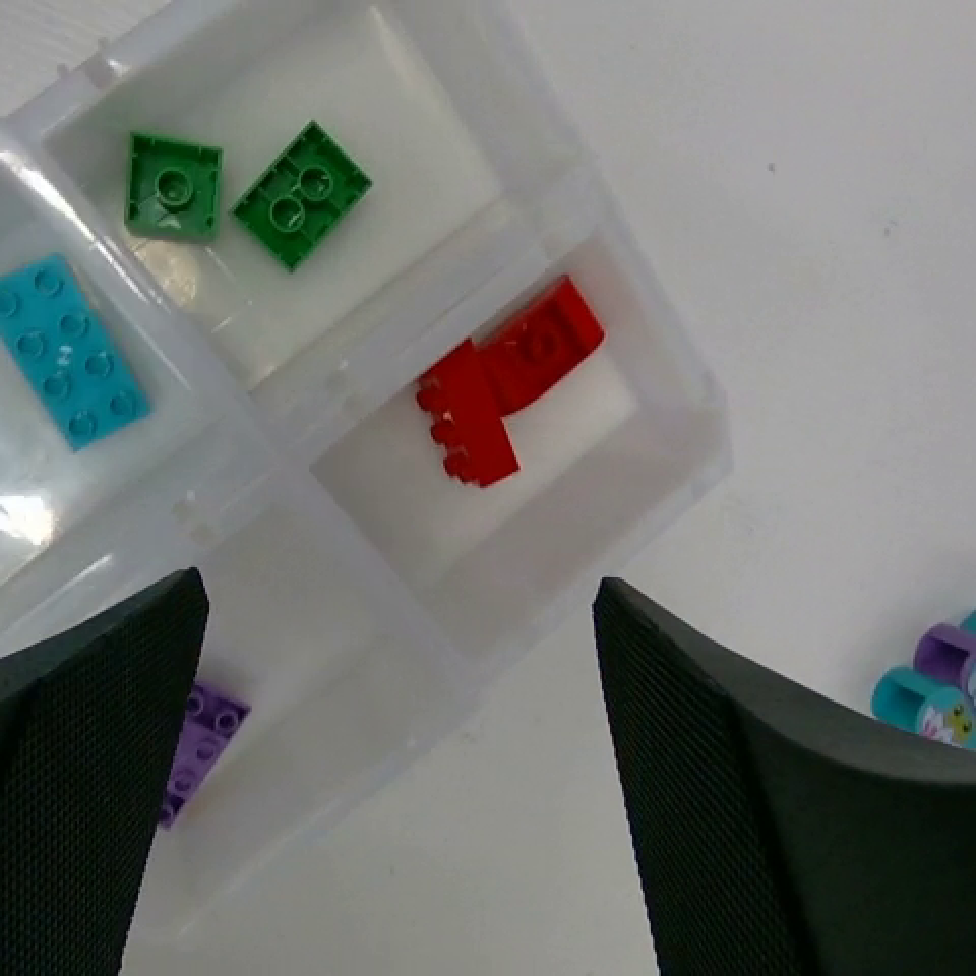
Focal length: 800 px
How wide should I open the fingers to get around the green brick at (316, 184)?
approx. 31 mm
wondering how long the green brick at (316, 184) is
approx. 46 mm
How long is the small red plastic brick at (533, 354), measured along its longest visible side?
approx. 55 mm
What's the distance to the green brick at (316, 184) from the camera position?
approx. 303 mm
